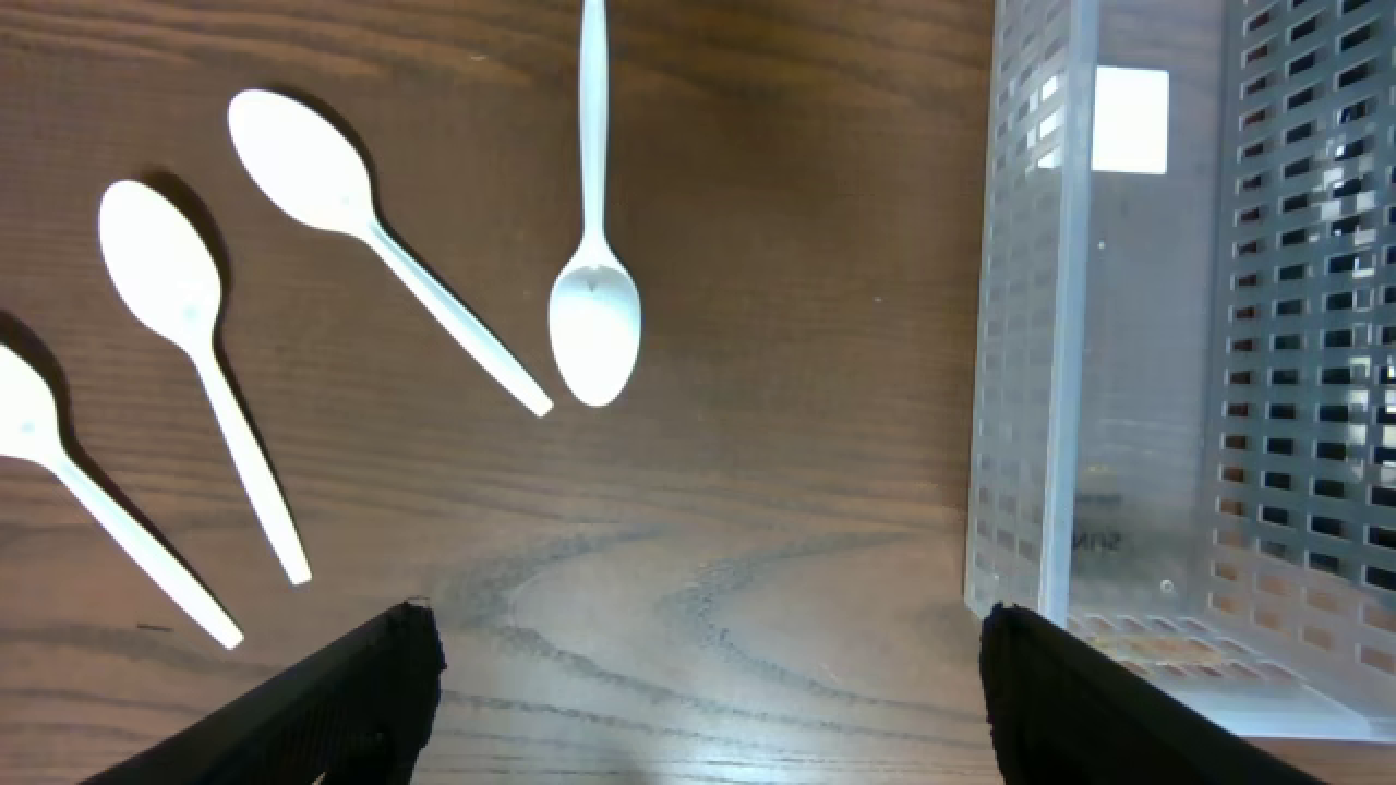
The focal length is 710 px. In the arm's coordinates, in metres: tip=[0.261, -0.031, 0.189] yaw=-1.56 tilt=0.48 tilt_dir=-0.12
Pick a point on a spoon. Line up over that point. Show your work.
Spoon: at (302, 162)
Spot straight below the gripper: (667, 484)
Error right in the picture ≈ -0.149 m
Error up in the picture ≈ 0.130 m
Picture right, in the arm's axes = (cos(yaw), sin(yaw)) = (cos(-1.56), sin(-1.56)) = (0.011, -1.000)
Picture up, in the arm's axes = (-sin(yaw), cos(yaw)) = (1.000, 0.011)
Move = error right · picture right + error up · picture up = -0.149 · (0.011, -1.000) + 0.130 · (1.000, 0.011) = (0.128, 0.150) m
Target = tip + move = (0.261, -0.031) + (0.128, 0.150) = (0.389, 0.119) m
Length of the move = √(0.128² + 0.150²) = 0.197 m
Lined up already (within 0.02 m)? 0.197 ≥ 0.02, so no
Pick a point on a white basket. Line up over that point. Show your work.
White basket: at (1185, 487)
Spot straight below the gripper: (667, 484)
Error right in the picture ≈ 0.226 m
Error up in the picture ≈ 0.000 m
Picture right, in the arm's axes = (cos(yaw), sin(yaw)) = (cos(-1.56), sin(-1.56)) = (0.011, -1.000)
Picture up, in the arm's axes = (-sin(yaw), cos(yaw)) = (1.000, 0.011)
Move = error right · picture right + error up · picture up = 0.226 · (0.011, -1.000) + 0.000 · (1.000, 0.011) = (0.002, -0.226) m
Target = tip + move = (0.261, -0.031) + (0.002, -0.226) = (0.263, -0.257) m
Length of the move = √(0.002² + (-0.226)²) = 0.226 m
Lined up already (within 0.02 m)? 0.226 ≥ 0.02, so no
